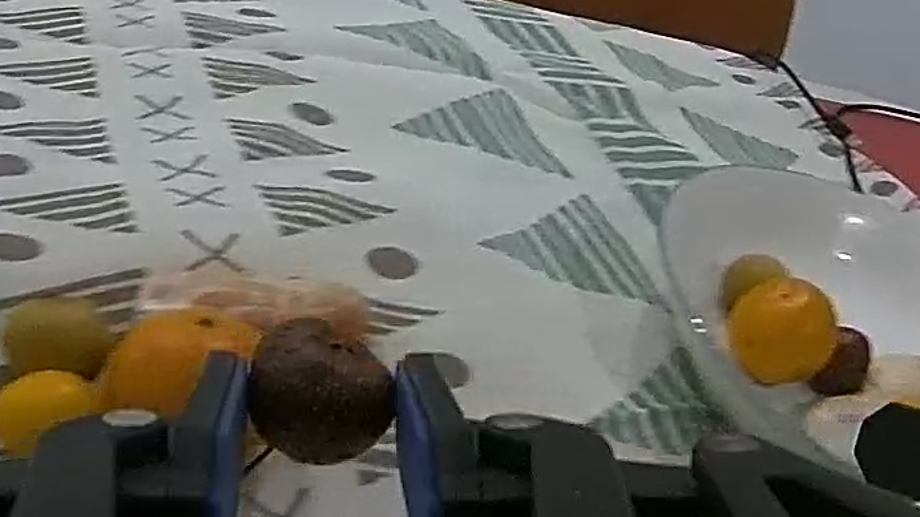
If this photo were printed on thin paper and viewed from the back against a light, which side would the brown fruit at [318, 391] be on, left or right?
Right

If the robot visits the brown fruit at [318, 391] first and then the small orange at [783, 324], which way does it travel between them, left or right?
Right

